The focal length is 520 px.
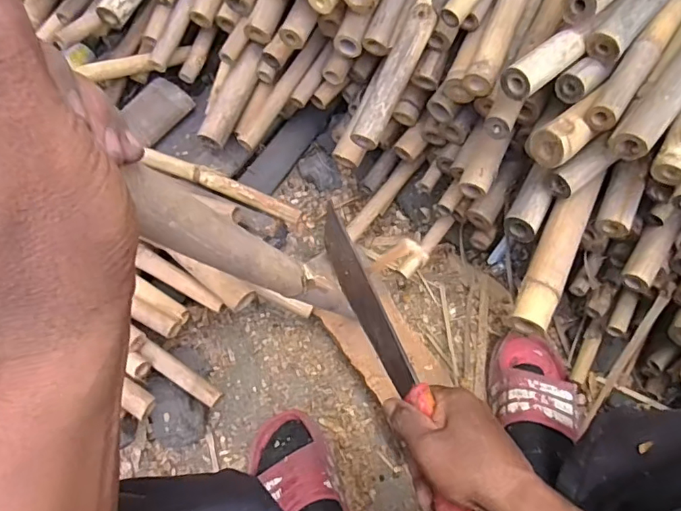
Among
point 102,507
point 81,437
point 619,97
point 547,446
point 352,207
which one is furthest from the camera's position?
point 352,207

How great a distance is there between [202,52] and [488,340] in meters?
0.595

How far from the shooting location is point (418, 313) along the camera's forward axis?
76.0 centimetres

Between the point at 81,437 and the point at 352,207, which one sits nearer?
the point at 81,437

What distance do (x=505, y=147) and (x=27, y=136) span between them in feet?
1.815

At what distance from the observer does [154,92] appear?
79.5 cm

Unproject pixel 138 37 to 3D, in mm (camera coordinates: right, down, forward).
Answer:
(-300, -325, 807)

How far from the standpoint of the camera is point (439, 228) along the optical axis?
706mm

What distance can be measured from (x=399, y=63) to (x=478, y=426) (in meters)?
0.387

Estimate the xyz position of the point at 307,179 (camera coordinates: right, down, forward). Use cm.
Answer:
(-5.1, -12.0, 83.0)

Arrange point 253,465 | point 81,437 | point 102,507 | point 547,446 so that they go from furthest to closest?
point 253,465 > point 547,446 > point 102,507 > point 81,437

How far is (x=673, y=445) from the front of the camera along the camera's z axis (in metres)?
0.455

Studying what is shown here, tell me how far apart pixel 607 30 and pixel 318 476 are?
0.571 metres

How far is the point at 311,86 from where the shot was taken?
70.0 centimetres

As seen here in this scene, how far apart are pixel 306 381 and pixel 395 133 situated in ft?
1.228

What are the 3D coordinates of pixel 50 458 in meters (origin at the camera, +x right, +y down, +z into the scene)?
(-0.103, 0.072, 0.190)

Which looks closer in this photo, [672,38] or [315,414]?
[672,38]

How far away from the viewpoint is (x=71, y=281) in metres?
0.178

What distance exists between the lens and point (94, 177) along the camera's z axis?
6.73 inches

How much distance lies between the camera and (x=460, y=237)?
762 millimetres

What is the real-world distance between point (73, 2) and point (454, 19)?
59.1 centimetres

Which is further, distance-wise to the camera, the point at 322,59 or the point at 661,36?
the point at 322,59

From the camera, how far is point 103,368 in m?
0.199
